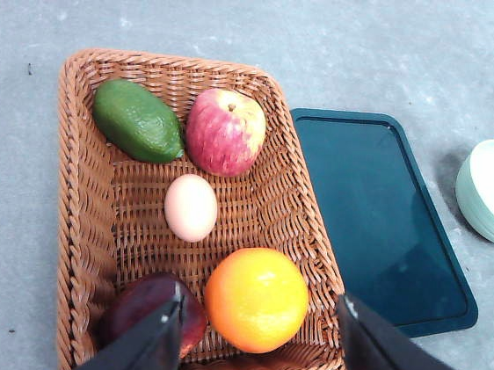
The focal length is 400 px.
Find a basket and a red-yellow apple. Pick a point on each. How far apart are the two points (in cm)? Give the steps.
Basket: pixel (116, 239), depth ≈ 32.6 cm
Red-yellow apple: pixel (225, 127), depth ≈ 32.8 cm
Difference in the image plane ≈ 12.7 cm
Depth difference = 32.8 − 32.6 = 0.2 cm
Straight-line distance = √(difference in the image plane² + depth difference²) = √(12.7² + 0.2²) = 12.7 cm
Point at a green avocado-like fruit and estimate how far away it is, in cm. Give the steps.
Position in the image: (134, 119)
Edges: (120, 148), (158, 97)
Size in the image = √((158 − 120)² + (148 − 97)²) = 64 px
Real size ≈ 5.4 cm
Distance = focal length × real size / size in the image = 400 × 5.4 / 64 = 33.8 cm
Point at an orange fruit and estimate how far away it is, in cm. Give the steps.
Position in the image: (257, 292)
Edges: (220, 262), (293, 335)
Size in the image = √((293 − 220)² + (335 − 262)²) = 103 px
Real size ≈ 7.4 cm
Distance = focal length × real size / size in the image = 400 × 7.4 / 103 = 28.7 cm
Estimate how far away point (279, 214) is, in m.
0.357
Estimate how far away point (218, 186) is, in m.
0.380
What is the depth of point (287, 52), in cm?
52.6
